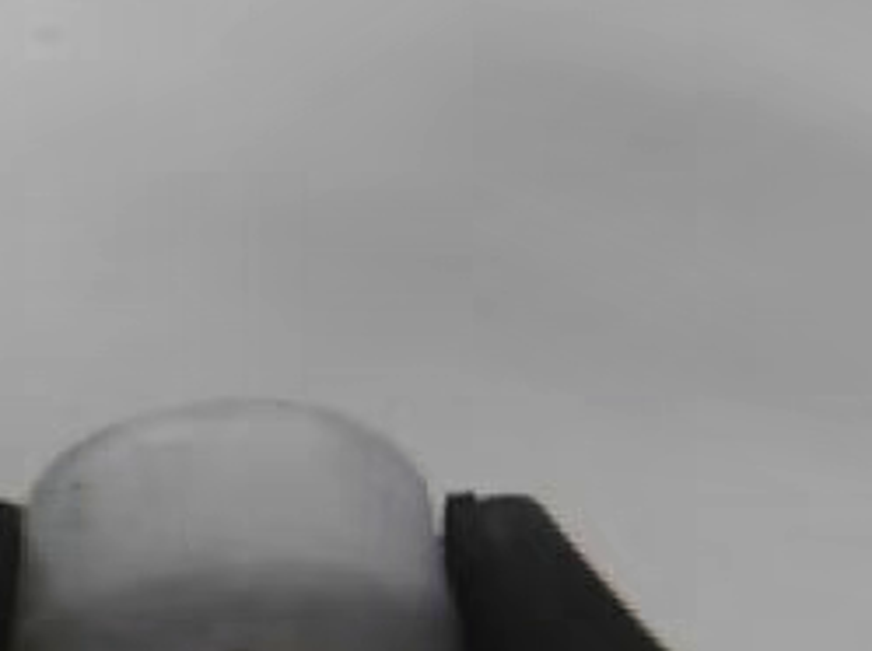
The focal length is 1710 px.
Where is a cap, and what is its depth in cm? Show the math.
Position in the image: (239, 603)
Endpoints: (19, 610), (453, 610)
Apparent size = 453 − 19 = 434 px
Physical size ≈ 2.6 cm
Depth = focal length × physical size / apparent size = 1710 × 2.6 / 434 = 10.2 cm
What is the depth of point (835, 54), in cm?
30.8
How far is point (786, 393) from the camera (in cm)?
33.0
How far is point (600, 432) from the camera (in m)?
0.327
